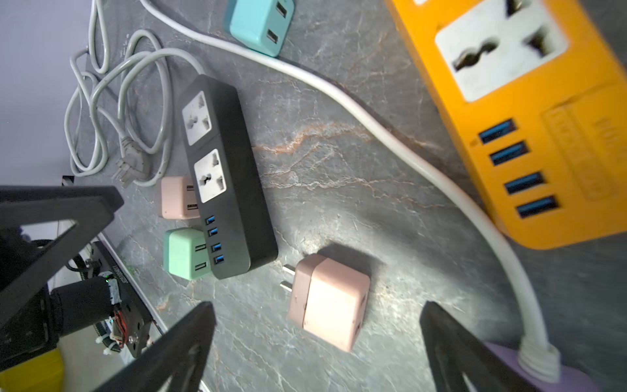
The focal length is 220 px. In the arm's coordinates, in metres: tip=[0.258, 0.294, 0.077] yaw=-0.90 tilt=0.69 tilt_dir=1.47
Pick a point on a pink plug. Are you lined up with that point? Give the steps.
Pink plug: pixel (330, 302)
Going straight down, the gripper lands at: (353, 275)
Offset right in the picture ≈ -0.010 m
Offset up in the picture ≈ -0.015 m
Picture right, in the arm's axes = (cos(yaw), sin(yaw)) = (cos(-0.90), sin(-0.90)) = (0.622, -0.783)
Picture up, in the arm's axes = (-sin(yaw), cos(yaw)) = (0.783, 0.622)
Move = offset right * picture right + offset up * picture up = -0.010 * (0.622, -0.783) + (-0.015) * (0.783, 0.622) = (-0.018, -0.001) m
New position = tip + move = (0.258, 0.294) + (-0.018, -0.001) = (0.240, 0.293) m
Distance to move = sqrt((-0.018)^2 + (-0.001)^2) = 0.018 m
Lined up (within 0.02 m)? 0.018 < 0.02, so yes
